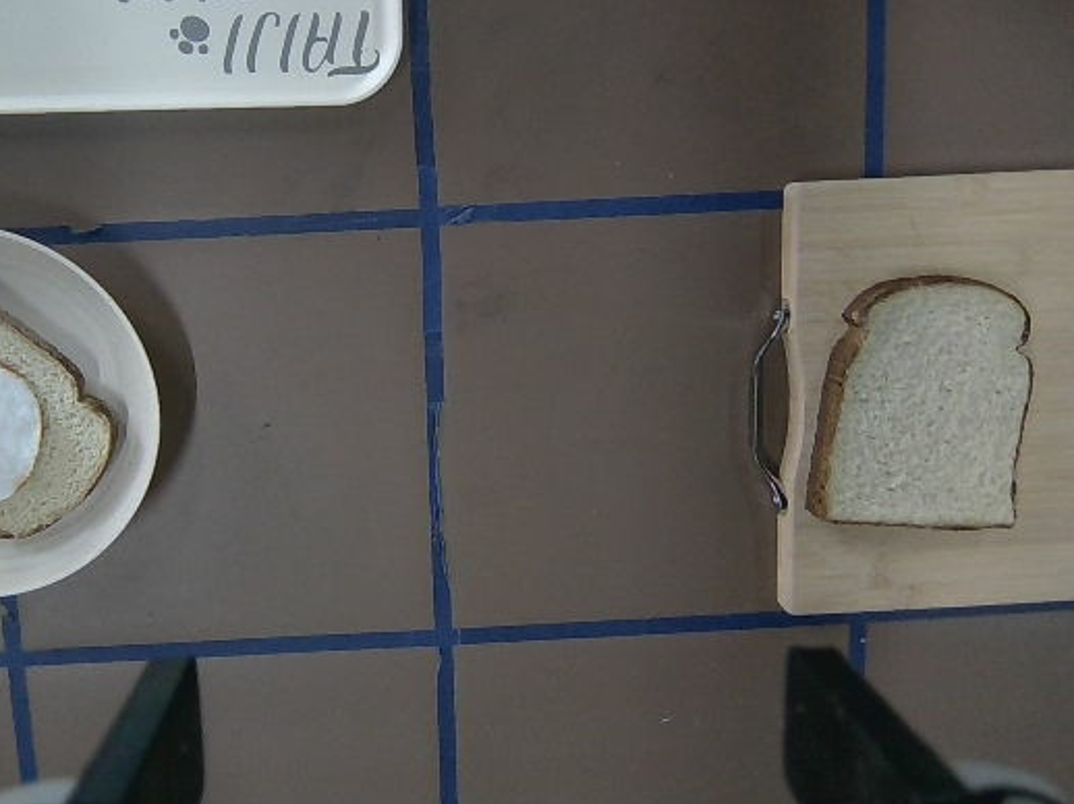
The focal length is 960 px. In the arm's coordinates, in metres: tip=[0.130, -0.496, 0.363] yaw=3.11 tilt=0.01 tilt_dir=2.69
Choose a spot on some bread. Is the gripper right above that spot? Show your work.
Bread: pixel (929, 380)
Where the gripper would land: (432, 369)
Error right in the image ≈ 0.260 m
Error up in the image ≈ -0.007 m
Image right, in the arm's axes = (cos(yaw), sin(yaw)) = (cos(3.11), sin(3.11)) = (-1.000, 0.032)
Image up, in the arm's axes = (-sin(yaw), cos(yaw)) = (-0.032, -1.000)
Move = error right · image right + error up · image up = 0.260 · (-1.000, 0.032) + (-0.007) · (-0.032, -1.000) = (-0.260, 0.015) m
Target = tip + move = (0.130, -0.496) + (-0.260, 0.015) = (-0.130, -0.481) m
Distance to move = √((-0.260)² + 0.015²) = 0.260 m
Lined up (within 0.02 m)? 0.260 ≥ 0.02, so no
